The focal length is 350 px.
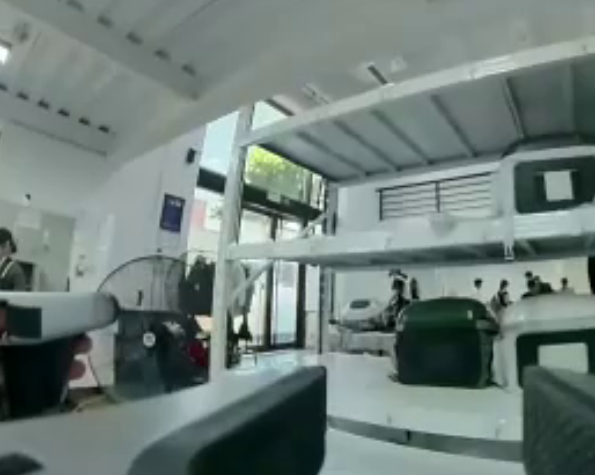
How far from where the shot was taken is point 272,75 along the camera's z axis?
7.154ft

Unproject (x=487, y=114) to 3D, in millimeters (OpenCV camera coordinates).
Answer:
(583, -390, 935)

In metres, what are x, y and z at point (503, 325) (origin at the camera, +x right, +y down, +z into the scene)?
(0.507, 0.242, 0.774)

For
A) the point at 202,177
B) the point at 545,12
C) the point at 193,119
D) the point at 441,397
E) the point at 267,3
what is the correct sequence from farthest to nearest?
the point at 202,177, the point at 193,119, the point at 267,3, the point at 545,12, the point at 441,397

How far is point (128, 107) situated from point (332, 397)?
345.3cm

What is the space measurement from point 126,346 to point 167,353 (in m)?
2.22

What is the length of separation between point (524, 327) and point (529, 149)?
0.47 meters

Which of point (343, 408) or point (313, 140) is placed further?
point (313, 140)

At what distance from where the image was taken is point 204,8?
193.8 cm

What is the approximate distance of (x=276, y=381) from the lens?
0.299 ft

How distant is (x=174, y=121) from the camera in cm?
302.2

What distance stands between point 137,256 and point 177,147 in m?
1.49

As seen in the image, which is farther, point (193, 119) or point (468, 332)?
point (193, 119)

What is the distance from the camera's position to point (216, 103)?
8.608 ft

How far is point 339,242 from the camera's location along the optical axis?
93.8 centimetres

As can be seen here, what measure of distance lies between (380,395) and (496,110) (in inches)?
35.52

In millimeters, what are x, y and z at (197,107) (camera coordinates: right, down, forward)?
(-822, -991, 2728)

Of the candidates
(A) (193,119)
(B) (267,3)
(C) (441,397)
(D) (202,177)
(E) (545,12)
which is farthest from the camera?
(D) (202,177)

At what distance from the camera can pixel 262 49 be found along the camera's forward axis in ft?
7.45

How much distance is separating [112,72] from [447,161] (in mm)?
2814

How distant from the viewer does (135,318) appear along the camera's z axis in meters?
3.76

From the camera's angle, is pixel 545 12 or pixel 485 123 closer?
pixel 485 123

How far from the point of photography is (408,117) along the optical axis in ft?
3.38
